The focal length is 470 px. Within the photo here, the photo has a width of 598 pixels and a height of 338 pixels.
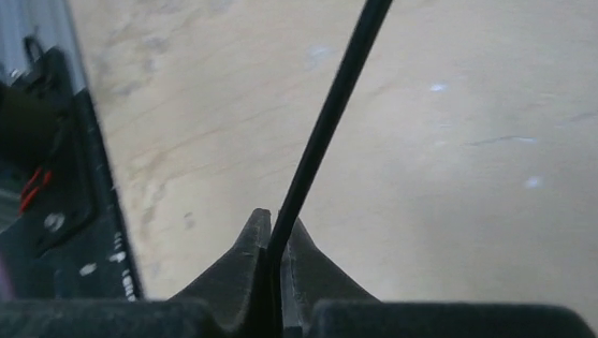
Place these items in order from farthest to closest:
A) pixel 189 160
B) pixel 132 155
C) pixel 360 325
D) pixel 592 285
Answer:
pixel 132 155
pixel 189 160
pixel 592 285
pixel 360 325

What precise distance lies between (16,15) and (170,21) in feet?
0.79

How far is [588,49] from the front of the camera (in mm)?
232

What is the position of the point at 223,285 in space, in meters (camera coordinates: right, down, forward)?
(-0.014, 0.021, 0.085)

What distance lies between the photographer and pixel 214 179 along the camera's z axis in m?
0.31

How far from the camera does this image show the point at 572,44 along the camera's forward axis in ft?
0.77

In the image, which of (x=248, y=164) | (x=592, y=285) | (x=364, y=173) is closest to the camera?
(x=592, y=285)

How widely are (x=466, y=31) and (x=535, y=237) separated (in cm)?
11.9

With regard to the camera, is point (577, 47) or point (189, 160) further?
point (189, 160)

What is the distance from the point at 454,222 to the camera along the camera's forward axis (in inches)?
9.23

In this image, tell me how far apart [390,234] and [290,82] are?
12.3cm

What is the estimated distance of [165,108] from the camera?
356 mm

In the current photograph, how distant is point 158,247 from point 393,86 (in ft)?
0.61

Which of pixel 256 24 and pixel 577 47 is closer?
pixel 577 47

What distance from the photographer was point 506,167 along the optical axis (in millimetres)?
231

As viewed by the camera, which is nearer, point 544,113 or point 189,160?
point 544,113

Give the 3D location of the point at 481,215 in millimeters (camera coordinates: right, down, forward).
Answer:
(88, 22, 230)

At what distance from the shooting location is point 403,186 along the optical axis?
9.93 inches

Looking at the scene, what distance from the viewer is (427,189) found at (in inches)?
9.67

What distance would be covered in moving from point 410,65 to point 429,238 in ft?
0.33

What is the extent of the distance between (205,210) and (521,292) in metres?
0.19

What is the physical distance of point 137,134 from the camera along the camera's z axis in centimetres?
36.1

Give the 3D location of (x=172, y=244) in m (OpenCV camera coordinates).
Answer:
(-0.086, 0.051, 0.311)
